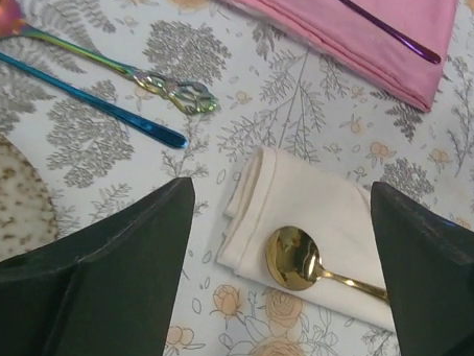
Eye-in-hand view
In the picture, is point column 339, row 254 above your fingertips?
No
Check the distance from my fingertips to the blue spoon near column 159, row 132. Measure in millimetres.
Roughly 161 millimetres
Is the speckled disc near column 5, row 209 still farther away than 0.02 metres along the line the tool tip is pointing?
Yes
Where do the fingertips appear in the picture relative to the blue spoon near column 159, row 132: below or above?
Below
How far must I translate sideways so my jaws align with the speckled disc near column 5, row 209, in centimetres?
Left: 16 centimetres
